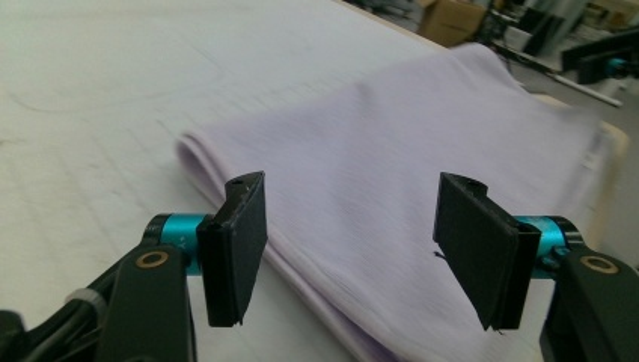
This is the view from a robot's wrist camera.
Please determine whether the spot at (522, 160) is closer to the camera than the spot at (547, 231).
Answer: no
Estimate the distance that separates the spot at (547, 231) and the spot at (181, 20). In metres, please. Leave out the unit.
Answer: 0.398
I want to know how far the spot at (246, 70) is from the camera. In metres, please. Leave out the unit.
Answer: 0.299
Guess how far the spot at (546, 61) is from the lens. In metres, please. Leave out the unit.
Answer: 2.733
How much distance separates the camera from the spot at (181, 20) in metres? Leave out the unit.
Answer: 0.359
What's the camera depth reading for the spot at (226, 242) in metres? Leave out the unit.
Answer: 0.070
